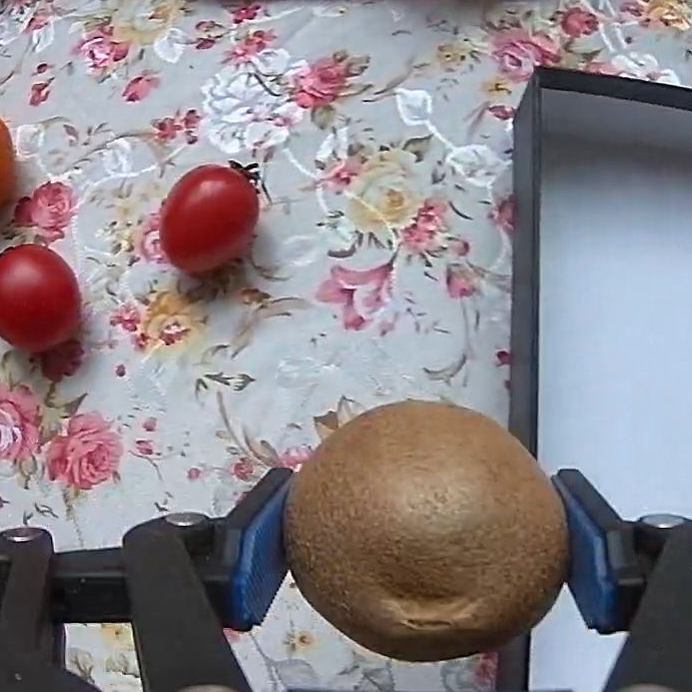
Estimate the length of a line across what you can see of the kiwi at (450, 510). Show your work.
Real size ≈ 4.2 cm
Edge pixels: (335, 626), (518, 443)
Size in pixels = √((518 - 335)² + (626 - 443)²) = 259 px
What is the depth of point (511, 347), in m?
0.242
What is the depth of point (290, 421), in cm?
24.0
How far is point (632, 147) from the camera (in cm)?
27.1
